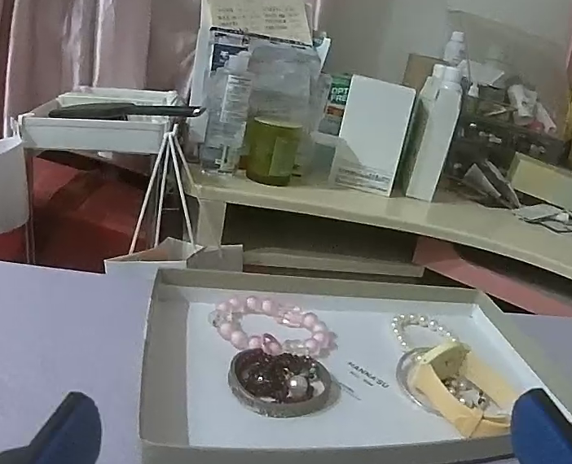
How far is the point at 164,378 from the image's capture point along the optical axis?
30.4cm

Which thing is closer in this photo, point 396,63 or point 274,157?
point 274,157

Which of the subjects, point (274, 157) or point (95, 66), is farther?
point (95, 66)

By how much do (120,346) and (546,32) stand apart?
1.262m

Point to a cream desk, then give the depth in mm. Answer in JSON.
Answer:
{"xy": [473, 217], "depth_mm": 838}

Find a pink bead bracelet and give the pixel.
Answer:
(274,327)

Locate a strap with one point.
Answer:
[461,380]

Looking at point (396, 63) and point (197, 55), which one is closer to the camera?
point (197, 55)

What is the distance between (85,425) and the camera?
3.79 inches

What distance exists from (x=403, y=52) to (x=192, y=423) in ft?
3.361

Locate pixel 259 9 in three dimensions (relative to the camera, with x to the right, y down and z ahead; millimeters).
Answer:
(-49, -393, 823)

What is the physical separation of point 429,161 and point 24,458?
0.834 metres

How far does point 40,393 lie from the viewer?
0.269m

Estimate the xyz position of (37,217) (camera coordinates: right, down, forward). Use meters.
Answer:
(-0.356, -0.024, 0.658)

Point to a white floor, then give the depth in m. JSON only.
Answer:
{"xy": [378, 418], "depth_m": 0.304}

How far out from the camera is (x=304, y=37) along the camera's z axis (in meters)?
0.849

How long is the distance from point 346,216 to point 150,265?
0.959ft

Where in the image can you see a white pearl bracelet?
[423, 322]

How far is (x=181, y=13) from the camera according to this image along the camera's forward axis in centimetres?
95.8

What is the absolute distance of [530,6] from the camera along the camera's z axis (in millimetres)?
1078

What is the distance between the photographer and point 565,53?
1114mm

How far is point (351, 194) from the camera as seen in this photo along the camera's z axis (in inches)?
31.85
